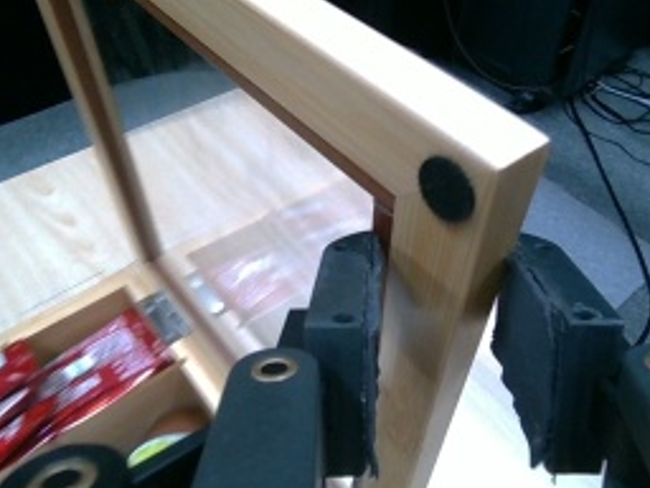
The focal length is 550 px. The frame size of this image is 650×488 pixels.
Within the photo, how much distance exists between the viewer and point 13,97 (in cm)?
143.9

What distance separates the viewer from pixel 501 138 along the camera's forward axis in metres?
0.074

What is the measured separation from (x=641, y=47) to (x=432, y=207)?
6.932 ft

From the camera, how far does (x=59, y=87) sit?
1509 millimetres

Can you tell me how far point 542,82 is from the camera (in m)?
1.515

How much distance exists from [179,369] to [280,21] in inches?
9.94

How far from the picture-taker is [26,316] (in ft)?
1.392

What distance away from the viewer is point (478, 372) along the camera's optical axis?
0.380 meters

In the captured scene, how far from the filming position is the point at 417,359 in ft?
0.350

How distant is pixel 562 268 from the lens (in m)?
0.083

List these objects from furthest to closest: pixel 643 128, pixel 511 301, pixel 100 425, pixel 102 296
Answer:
pixel 643 128 > pixel 102 296 > pixel 100 425 > pixel 511 301

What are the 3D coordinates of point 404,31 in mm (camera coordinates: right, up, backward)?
(234, 615, -1573)

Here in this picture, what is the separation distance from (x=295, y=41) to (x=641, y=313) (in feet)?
4.216

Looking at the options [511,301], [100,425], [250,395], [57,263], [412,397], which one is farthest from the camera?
[57,263]

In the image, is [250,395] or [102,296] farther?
[102,296]

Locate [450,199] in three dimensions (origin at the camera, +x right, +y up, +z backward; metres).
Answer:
(0.018, 0.006, -0.078)

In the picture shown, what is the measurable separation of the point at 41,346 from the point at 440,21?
4.709 ft

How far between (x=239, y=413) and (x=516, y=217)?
4.8 centimetres

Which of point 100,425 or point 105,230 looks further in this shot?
point 105,230

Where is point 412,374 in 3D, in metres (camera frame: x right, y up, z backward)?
(0.018, -0.027, -0.113)

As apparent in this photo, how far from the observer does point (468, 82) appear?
163.6 cm

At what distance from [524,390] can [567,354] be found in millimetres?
15
